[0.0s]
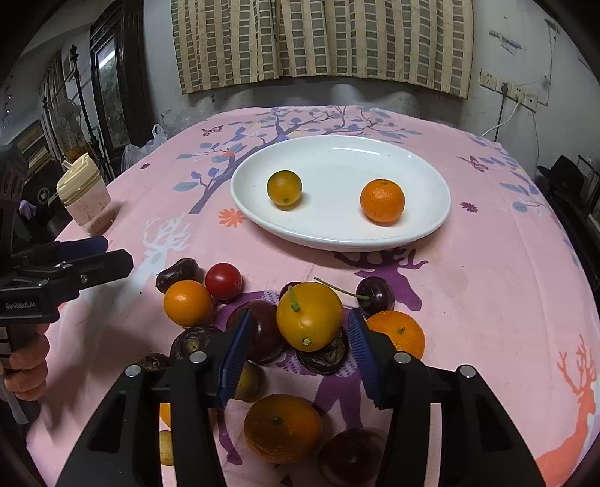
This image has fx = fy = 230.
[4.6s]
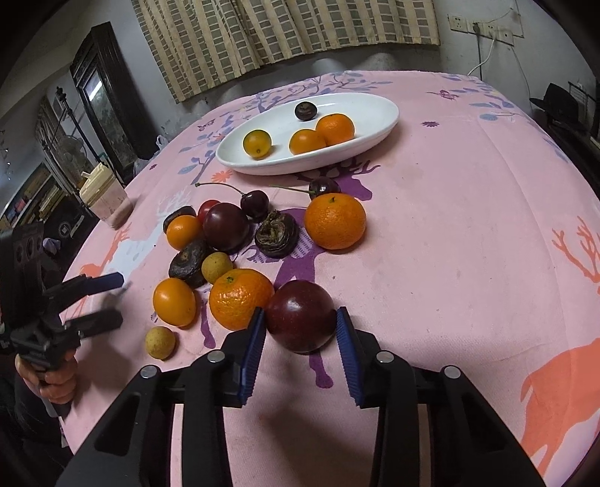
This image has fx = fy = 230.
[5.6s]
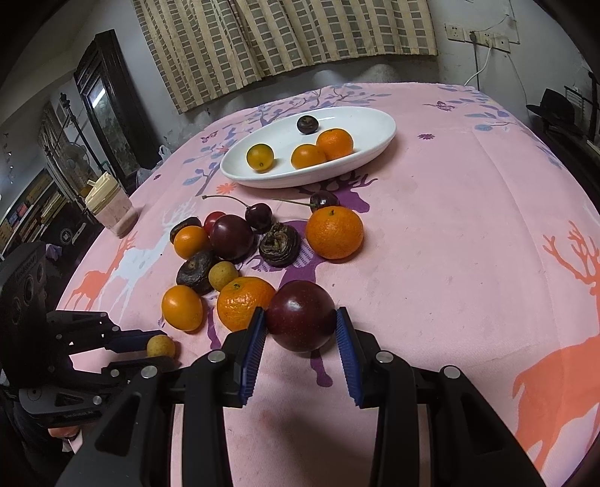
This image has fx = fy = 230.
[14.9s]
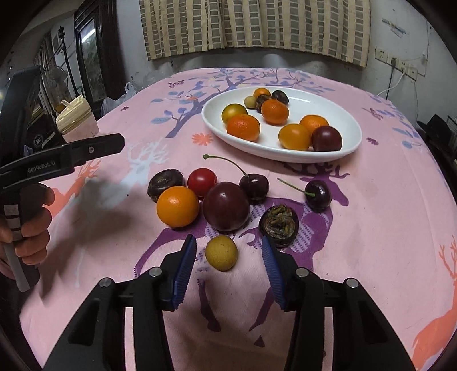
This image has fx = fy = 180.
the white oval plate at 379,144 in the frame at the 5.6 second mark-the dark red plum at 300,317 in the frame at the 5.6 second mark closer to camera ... The dark red plum
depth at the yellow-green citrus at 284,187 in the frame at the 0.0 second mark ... 9.0 inches
